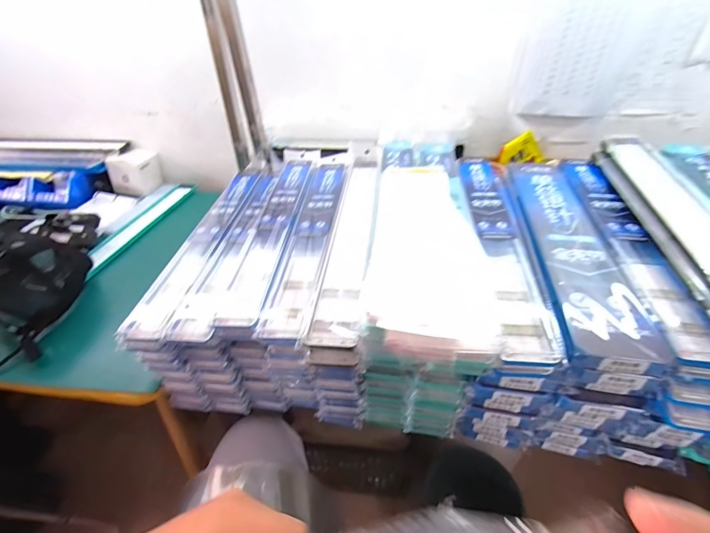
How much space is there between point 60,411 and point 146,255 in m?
0.719

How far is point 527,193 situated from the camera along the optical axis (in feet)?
1.888

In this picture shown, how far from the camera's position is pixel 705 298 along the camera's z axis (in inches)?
13.62

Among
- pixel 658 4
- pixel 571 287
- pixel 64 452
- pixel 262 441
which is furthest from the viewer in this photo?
pixel 64 452

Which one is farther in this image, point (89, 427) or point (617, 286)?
point (89, 427)

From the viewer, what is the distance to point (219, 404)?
1.752ft

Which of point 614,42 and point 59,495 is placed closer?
point 614,42

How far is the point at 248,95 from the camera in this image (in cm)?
69.5

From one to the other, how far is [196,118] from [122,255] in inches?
17.33

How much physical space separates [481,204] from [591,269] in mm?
166

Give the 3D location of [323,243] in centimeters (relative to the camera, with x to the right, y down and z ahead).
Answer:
(-4.5, -3.3, 49.7)

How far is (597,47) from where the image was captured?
0.697 m

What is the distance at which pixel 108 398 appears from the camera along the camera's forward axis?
0.495m

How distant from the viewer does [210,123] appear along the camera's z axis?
3.209ft

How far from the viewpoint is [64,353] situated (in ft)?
2.051

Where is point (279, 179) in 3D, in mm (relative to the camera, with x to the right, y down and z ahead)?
(-145, -167, 664)

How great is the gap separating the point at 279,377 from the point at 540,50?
80.1cm

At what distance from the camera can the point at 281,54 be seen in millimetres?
752

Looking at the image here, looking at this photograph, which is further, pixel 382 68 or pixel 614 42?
pixel 382 68

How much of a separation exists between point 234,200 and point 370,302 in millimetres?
382

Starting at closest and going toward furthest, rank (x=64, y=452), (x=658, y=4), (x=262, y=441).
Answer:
(x=262, y=441) < (x=658, y=4) < (x=64, y=452)

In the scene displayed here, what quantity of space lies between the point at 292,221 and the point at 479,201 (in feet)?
0.948

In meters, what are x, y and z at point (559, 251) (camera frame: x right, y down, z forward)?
(0.266, -0.019, 0.451)
